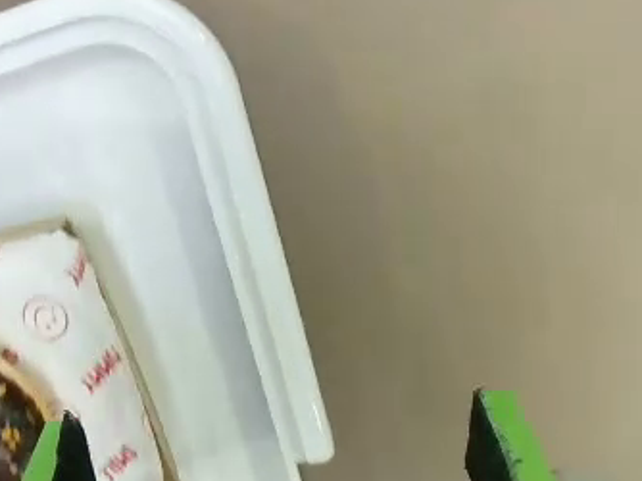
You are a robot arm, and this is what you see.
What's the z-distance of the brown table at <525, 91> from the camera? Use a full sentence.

The range from the camera to the brown table at <525, 91> is 24.7 cm.

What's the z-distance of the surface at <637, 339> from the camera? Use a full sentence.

The range from the camera to the surface at <637, 339> is 28.1 cm.

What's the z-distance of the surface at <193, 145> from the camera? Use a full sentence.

The range from the camera to the surface at <193, 145> is 22.9 cm.

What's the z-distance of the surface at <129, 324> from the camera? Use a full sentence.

The range from the camera to the surface at <129, 324> is 24.8 cm.

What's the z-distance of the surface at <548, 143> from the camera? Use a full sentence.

The range from the camera to the surface at <548, 143> is 25.3 cm.

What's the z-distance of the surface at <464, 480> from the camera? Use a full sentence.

The range from the camera to the surface at <464, 480> is 29.0 cm.

